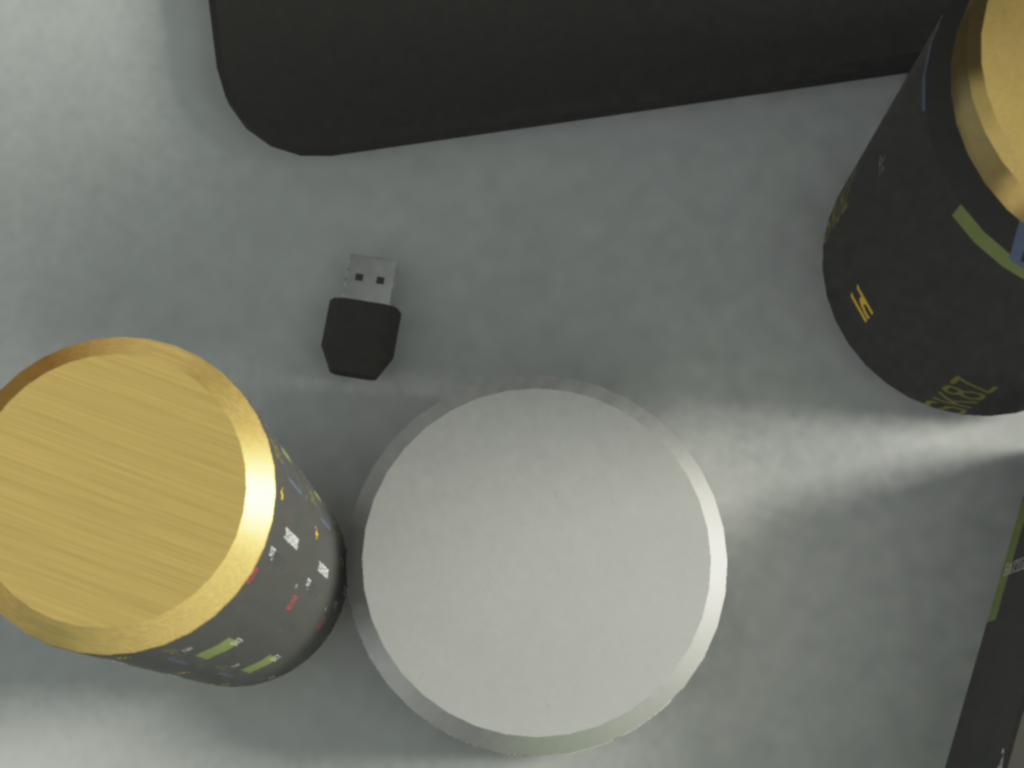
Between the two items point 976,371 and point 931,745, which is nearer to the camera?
point 976,371

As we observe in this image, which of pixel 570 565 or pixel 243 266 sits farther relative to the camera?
pixel 243 266

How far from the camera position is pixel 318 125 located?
41.7cm

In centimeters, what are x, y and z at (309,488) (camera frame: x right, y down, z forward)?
(-4.1, 2.1, 34.2)

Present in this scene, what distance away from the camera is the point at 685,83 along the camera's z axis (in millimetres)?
420

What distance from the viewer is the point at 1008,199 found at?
0.969 ft

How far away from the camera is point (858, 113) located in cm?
42.8

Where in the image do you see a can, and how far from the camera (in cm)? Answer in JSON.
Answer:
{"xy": [536, 565], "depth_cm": 36.8}

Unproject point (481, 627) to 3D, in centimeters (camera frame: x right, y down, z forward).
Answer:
(-0.7, 5.3, 36.5)

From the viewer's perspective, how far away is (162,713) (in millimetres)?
396

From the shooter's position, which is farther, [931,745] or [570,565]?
[931,745]

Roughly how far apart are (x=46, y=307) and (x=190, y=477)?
0.532 ft

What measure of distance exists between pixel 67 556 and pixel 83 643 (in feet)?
0.047

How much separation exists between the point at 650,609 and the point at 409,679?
55mm

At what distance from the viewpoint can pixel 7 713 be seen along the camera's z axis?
396mm

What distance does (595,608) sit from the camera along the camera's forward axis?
0.366 meters

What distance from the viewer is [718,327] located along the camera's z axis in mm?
416

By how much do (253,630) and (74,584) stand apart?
1.91 inches
